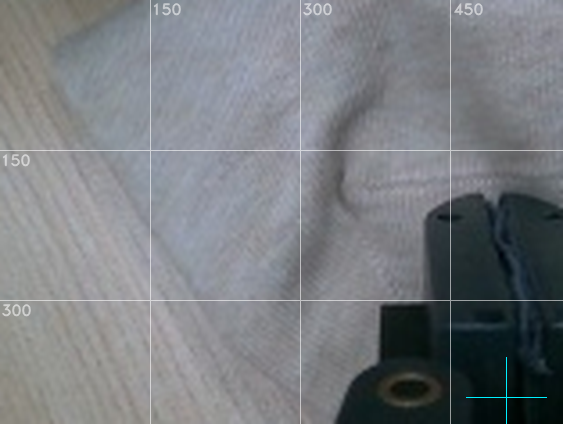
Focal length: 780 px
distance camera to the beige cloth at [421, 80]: 3.7 inches
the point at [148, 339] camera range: 5.1 inches
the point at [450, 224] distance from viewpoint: 3.3 inches
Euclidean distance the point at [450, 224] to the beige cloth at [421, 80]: 0.8 inches
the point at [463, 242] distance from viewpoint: 3.1 inches
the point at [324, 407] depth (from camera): 4.0 inches
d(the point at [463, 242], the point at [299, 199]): 1.2 inches
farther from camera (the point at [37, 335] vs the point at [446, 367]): The point at [37, 335]
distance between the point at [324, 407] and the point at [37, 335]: 2.2 inches
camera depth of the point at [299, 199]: 4.1 inches
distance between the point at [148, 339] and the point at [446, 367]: 2.9 inches
